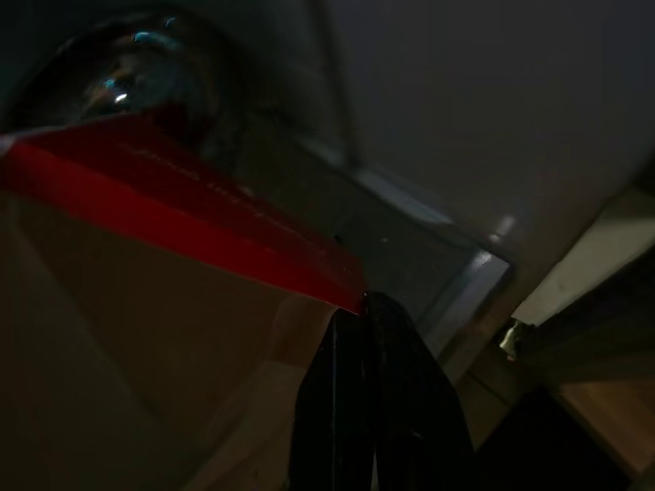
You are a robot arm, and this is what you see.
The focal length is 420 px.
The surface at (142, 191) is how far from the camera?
0.062 m
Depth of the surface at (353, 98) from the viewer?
0.214 m
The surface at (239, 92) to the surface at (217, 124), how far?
0.026 m
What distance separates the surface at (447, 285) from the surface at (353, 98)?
0.119 m
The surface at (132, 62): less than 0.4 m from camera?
yep
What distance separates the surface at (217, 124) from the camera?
0.278 m
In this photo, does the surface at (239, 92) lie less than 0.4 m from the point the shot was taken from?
yep
